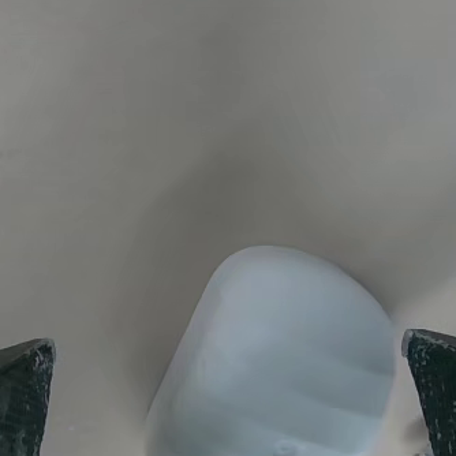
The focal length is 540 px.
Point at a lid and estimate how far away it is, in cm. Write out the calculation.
Position in the image: (275, 387)
Edge pixels: (175, 354), (372, 445)
Size in pixels = √((372 - 175)² + (445 - 354)²) = 217 px
Physical size ≈ 4.0 cm
Distance from the camera = focal length × physical size / size in pixels = 540 × 4.0 / 217 = 10.0 cm
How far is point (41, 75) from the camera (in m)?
0.095
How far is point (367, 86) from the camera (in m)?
0.096
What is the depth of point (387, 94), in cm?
9.7
